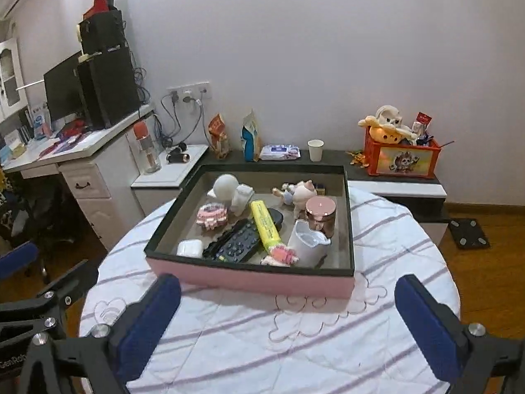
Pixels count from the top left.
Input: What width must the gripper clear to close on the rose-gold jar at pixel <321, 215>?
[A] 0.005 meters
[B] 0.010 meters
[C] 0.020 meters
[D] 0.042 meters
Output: D
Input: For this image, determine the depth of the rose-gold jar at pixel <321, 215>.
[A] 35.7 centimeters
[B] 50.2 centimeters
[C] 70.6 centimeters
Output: A
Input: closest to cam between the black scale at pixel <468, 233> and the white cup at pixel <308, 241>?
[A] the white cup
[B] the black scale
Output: A
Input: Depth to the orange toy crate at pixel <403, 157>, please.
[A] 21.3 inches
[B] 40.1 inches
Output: B
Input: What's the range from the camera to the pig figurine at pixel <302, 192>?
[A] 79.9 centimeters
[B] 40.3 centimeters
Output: B
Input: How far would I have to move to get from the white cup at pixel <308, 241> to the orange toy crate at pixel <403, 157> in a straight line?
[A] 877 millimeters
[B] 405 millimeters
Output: A
